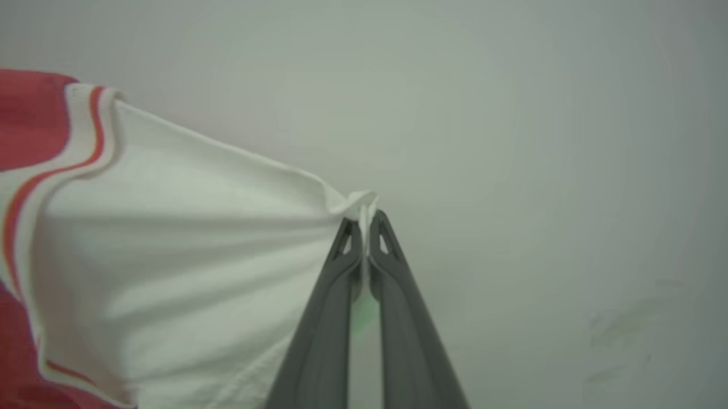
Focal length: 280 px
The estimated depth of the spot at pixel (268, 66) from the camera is 17.0 cm.
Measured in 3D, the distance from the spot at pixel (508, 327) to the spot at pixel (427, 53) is 26.8 cm.
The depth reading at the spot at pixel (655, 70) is 18.6 cm.
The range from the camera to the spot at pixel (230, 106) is 17.7 cm.
